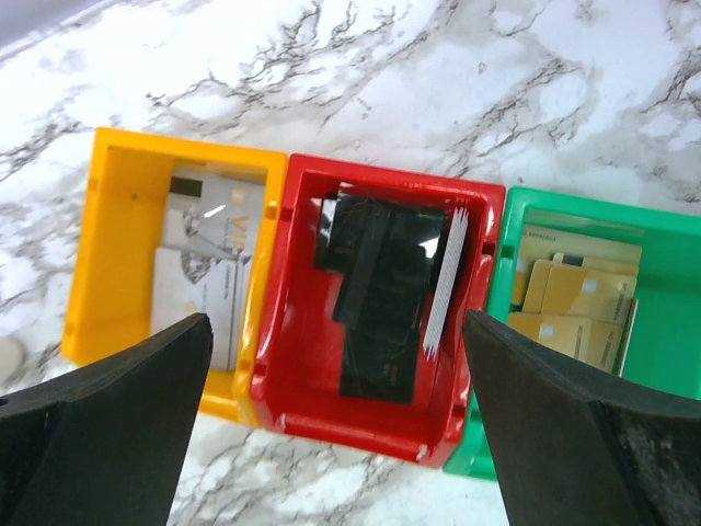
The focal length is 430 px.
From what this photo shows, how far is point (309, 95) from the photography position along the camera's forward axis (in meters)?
0.32

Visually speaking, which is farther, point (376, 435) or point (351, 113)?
point (351, 113)

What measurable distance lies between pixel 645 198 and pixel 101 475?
1.112ft

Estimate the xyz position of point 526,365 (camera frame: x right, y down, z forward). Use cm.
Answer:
(3.8, 2.2, 9.5)

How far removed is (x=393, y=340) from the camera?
0.969 feet

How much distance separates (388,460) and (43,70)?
413 mm

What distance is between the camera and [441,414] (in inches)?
9.91

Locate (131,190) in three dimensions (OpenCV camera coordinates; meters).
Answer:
(-0.146, -0.050, 0.281)

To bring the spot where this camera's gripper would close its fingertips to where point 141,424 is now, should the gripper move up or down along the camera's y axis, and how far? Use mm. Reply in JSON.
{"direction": "down", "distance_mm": 17}

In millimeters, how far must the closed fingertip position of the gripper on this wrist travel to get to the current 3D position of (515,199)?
131

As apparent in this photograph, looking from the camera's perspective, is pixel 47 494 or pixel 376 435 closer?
pixel 47 494

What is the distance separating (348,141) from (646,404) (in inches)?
10.99

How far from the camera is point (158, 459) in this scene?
0.11 m

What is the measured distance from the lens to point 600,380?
8.3cm

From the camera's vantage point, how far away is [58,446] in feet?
0.23

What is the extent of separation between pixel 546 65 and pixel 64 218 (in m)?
0.39

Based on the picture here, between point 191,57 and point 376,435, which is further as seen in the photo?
point 191,57

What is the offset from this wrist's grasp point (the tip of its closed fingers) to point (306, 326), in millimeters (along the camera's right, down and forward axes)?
(-28, 24, 164)

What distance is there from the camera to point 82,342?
0.866 ft

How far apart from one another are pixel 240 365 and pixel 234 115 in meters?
0.19

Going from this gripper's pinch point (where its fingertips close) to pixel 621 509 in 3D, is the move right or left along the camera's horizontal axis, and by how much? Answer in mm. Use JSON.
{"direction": "right", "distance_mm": 47}

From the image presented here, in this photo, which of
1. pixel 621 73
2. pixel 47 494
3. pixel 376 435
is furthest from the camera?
pixel 621 73

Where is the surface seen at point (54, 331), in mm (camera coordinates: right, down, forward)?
(-244, 54, 346)

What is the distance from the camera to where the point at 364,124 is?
1.038 ft

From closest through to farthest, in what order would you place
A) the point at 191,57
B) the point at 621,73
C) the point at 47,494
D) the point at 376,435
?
the point at 47,494 → the point at 376,435 → the point at 621,73 → the point at 191,57

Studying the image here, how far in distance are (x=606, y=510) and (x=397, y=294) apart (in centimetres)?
22.5

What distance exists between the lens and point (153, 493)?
0.10 meters
